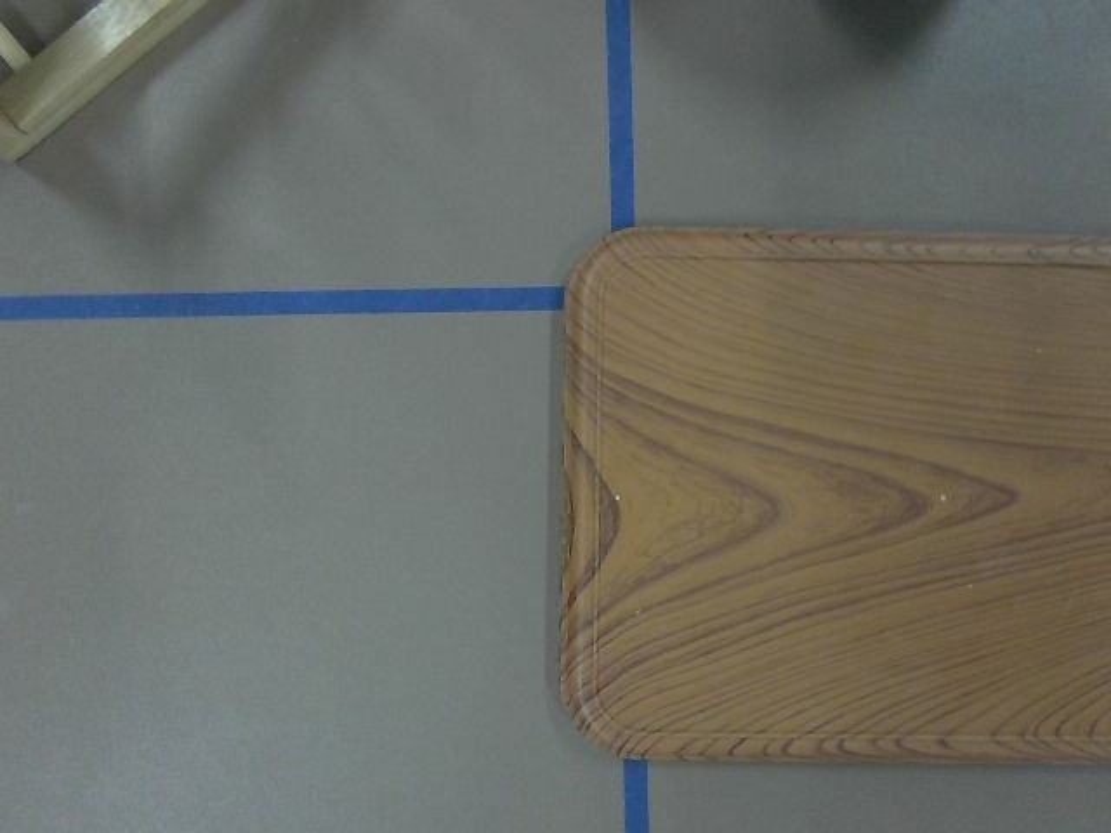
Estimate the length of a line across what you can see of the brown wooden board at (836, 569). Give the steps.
Real size ≈ 21.1 cm
Endpoints: (835, 759), (839, 237)
Apparent size = √((839 − 835)² + (759 − 237)²) = 522 px
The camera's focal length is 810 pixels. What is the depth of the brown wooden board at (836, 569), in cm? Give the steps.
Distance = focal length × real size / apparent size = 810 × 21.1 / 522 = 32.7 cm
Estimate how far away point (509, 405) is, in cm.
33.4
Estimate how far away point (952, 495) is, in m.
0.324
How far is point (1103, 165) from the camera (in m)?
0.337
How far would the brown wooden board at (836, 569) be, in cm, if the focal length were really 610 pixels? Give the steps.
Distance = focal length × real size / apparent size = 610 × 21.1 / 522 = 24.7 cm
